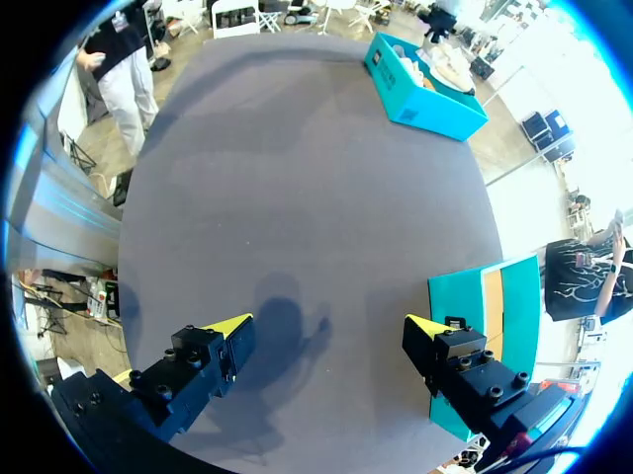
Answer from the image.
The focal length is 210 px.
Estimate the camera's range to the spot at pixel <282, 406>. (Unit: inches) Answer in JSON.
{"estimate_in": 11.0}

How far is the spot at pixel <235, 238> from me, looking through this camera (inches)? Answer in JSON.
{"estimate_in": 13.0}

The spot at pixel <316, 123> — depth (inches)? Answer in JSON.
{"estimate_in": 16.3}

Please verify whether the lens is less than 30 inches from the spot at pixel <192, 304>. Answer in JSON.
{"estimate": true}

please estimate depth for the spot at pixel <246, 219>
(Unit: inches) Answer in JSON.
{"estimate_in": 13.4}

